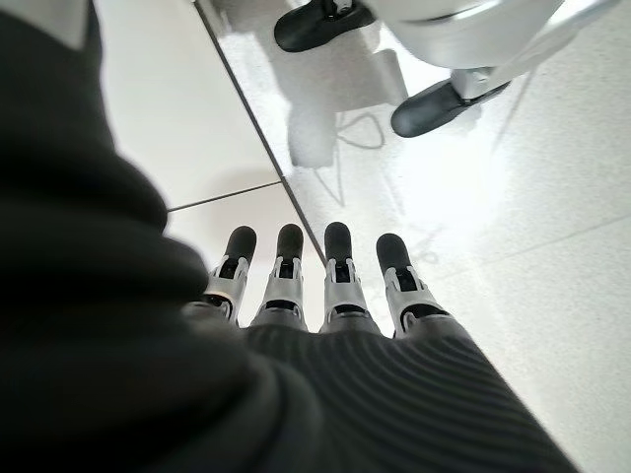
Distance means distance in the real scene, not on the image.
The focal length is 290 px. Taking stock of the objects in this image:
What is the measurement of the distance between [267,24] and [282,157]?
0.832 feet

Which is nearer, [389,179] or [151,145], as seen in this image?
[151,145]

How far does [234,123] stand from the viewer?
48.0cm

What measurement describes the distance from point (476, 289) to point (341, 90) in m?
0.467

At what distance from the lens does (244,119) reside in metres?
0.522

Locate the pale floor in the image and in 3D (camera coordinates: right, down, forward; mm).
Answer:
[514,197], at (393, -70, 511)

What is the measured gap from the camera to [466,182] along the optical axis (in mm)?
531

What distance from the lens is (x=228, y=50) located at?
0.612 meters

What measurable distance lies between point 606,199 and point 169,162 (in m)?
0.663

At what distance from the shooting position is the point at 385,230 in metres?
0.601

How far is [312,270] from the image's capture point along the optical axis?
0.510 m

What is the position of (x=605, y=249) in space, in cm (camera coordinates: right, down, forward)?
(53.3, 2.1, 48.1)

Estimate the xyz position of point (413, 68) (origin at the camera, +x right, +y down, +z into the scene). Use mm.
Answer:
(221, -302, 523)

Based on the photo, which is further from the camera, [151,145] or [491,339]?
[491,339]

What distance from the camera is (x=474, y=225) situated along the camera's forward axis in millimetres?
543

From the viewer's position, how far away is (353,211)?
2.013ft

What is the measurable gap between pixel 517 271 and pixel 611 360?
23.3cm
